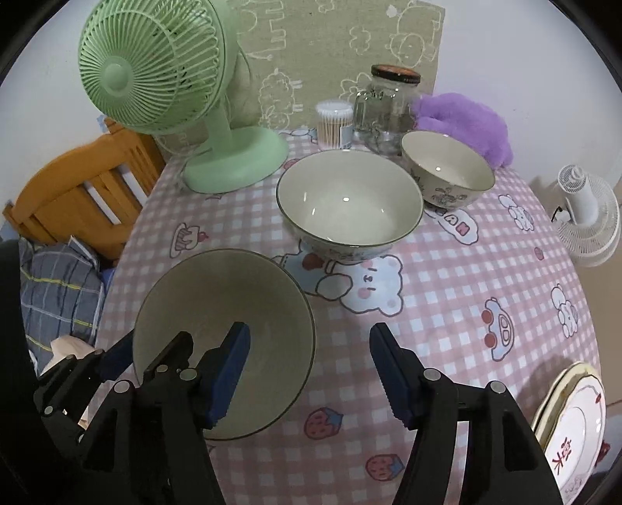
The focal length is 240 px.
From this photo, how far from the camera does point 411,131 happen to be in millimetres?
252

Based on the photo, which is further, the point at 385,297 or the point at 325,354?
the point at 385,297

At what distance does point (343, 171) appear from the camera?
23.0 centimetres

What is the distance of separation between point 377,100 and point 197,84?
23.4cm

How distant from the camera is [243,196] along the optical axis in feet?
0.974

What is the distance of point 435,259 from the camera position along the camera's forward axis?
233 millimetres

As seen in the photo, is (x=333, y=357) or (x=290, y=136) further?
(x=290, y=136)

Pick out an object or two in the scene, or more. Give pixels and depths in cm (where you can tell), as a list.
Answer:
- glass jar [385,113]
- small bowl [447,171]: 26.6 cm
- green fan [163,78]

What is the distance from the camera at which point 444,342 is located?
0.613 ft

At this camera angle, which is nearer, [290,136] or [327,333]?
[327,333]

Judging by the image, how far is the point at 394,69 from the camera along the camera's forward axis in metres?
0.230

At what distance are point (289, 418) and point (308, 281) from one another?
0.125 m

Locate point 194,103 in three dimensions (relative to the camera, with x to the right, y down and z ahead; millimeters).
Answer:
(-113, -161, 177)

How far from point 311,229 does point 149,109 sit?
213 mm

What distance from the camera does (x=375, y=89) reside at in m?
0.255

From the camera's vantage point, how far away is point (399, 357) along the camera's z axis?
8.3cm

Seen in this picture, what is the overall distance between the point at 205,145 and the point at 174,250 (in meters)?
0.211

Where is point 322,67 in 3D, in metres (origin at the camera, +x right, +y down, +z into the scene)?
(0.023, -0.328, 0.295)
